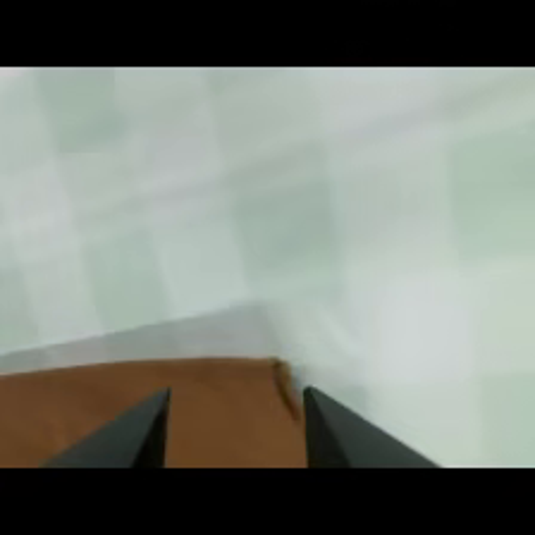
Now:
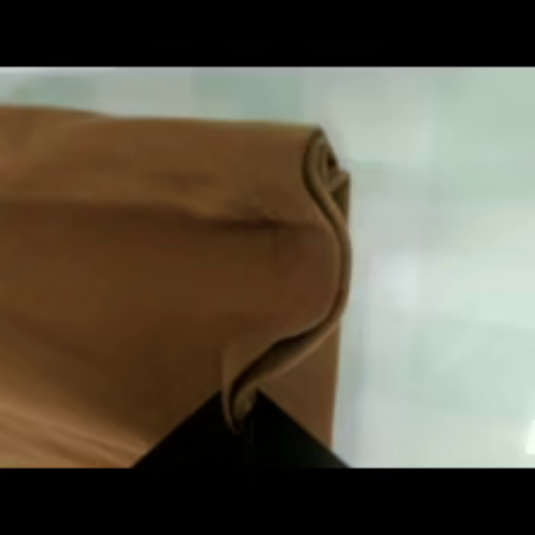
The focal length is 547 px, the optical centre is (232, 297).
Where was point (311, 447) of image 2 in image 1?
on the gripper
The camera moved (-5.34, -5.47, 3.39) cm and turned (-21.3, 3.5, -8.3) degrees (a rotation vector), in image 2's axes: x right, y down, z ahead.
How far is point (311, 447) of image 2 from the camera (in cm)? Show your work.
Same point in image 1: it moves with the camera, so can't triangulate
Estimated depth ≈ 14.3 cm
